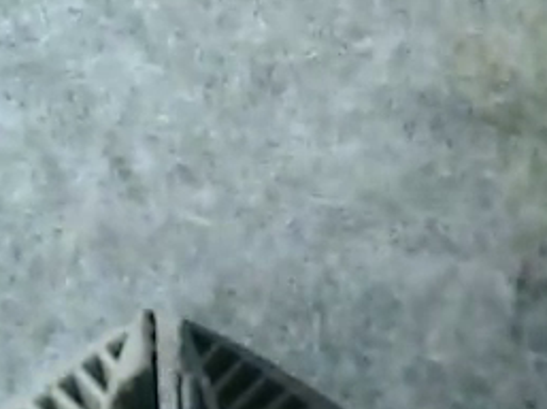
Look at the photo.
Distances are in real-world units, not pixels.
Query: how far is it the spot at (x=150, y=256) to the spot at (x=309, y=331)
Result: approx. 27mm
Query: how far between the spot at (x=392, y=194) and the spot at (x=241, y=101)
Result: approx. 28mm
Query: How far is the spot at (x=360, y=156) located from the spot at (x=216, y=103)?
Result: approx. 24mm
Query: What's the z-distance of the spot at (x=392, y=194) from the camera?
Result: approx. 149mm
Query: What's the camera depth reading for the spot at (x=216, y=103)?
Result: approx. 153mm
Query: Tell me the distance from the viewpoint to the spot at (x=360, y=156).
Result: approx. 151mm
